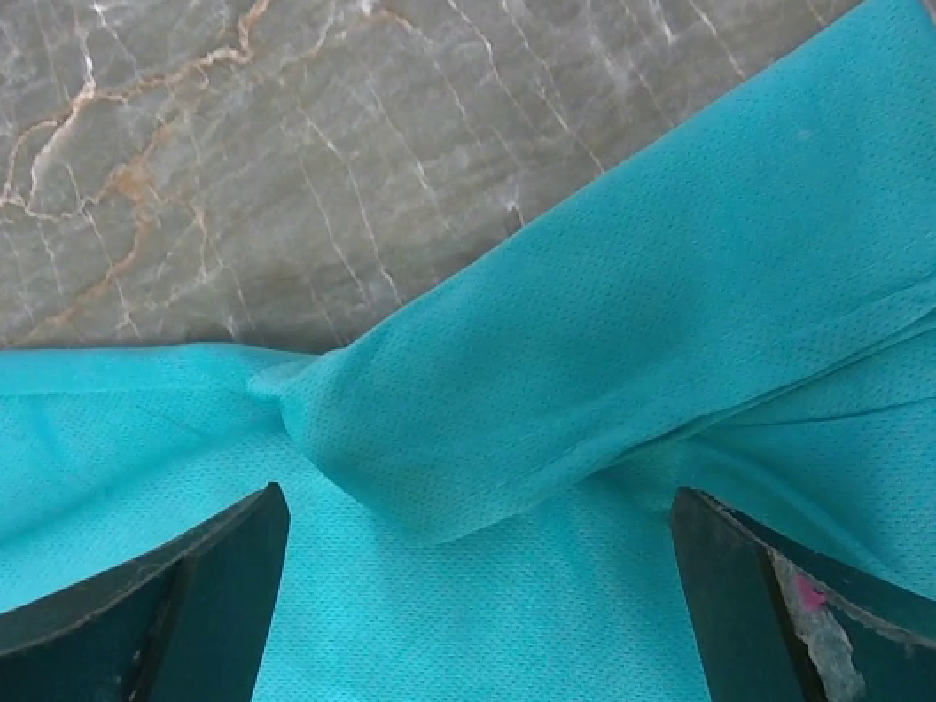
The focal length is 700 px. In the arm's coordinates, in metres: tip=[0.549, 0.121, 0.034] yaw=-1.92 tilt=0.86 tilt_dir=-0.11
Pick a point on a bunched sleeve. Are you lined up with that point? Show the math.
Bunched sleeve: at (511, 401)
Spot straight below the gripper: (498, 493)
Offset right in the image ~ 0.003 m
Offset up in the image ~ 0.023 m
Image right, in the arm's axes = (cos(yaw), sin(yaw)) = (cos(-1.92), sin(-1.92)) = (-0.342, -0.940)
Image up, in the arm's axes = (-sin(yaw), cos(yaw)) = (0.940, -0.342)
Move = offset right * image right + offset up * image up = 0.003 * (-0.342, -0.940) + 0.023 * (0.940, -0.342) = (0.021, -0.011) m
Target = tip + move = (0.549, 0.121) + (0.021, -0.011) = (0.570, 0.110) m
Length of the move = sqrt(0.021**2 + (-0.011)**2) = 0.024 m
Lined up (within 0.02 m)? 0.024 >= 0.02, so no
